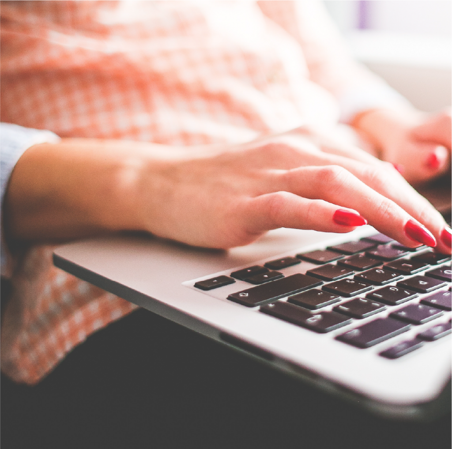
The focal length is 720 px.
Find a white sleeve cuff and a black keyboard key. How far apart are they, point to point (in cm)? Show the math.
White sleeve cuff: at (370, 100), depth ~ 54.1 cm
Black keyboard key: at (274, 290), depth ~ 26.4 cm
Difference across the image ~ 14.8 cm
Depth difference = 54.1 - 26.4 = 27.7 cm
Distance = sqrt(difference across the image**2 + depth difference**2) = sqrt(14.8**2 + 27.7**2) = 31.4 cm
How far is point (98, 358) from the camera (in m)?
0.335
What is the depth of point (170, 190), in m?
0.318
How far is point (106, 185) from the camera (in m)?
0.330
